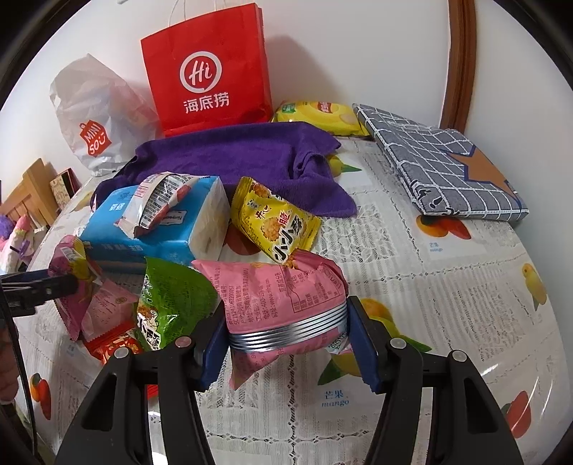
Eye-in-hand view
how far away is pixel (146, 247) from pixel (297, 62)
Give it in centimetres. 47.3 centimetres
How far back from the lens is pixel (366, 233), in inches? 8.3 inches
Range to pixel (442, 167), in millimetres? 267 millimetres
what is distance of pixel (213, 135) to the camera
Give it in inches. 13.9 inches
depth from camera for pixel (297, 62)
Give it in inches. 14.3 inches
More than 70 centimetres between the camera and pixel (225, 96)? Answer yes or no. no
